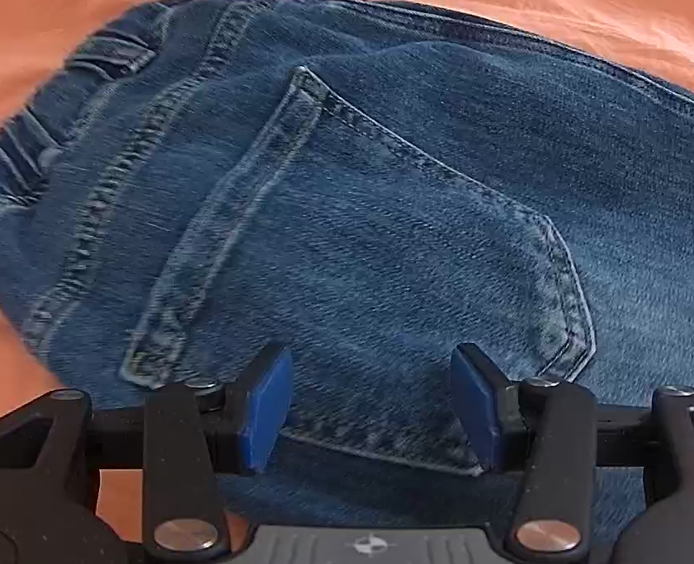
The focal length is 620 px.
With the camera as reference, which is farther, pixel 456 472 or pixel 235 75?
pixel 235 75

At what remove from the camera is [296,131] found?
0.788 ft

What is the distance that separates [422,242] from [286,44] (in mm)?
111

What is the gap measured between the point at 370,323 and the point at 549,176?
0.357 feet

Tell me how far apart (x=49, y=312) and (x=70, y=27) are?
0.668 feet

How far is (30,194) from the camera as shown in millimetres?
236

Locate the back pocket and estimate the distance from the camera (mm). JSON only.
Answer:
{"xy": [367, 253], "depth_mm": 228}

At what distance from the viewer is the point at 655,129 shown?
10.58 inches

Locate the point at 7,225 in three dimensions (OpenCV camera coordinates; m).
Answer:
(-0.136, -0.019, 0.219)

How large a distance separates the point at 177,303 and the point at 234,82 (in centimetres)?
9.6

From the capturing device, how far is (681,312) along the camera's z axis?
227mm

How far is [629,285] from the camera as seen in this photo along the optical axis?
233 mm

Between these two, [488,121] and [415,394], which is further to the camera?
[488,121]

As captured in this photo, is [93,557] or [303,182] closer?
[93,557]

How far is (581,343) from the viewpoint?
215mm

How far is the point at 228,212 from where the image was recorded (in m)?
0.224

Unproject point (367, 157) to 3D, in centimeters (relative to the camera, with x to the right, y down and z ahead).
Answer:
(0.8, -5.0, 24.6)

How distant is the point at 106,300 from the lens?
20.9 cm
